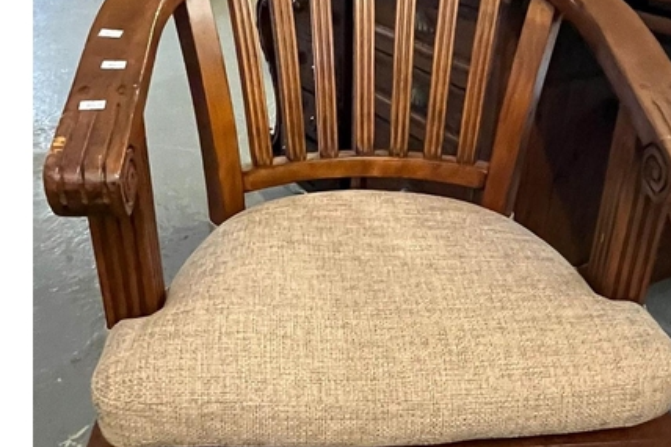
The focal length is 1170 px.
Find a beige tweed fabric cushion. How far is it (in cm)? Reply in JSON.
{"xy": [380, 336], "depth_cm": 108.8}
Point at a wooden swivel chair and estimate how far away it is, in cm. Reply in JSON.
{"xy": [370, 270], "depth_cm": 117.8}
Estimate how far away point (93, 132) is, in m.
1.01
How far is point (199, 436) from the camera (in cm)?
103.6
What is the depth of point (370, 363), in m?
1.06
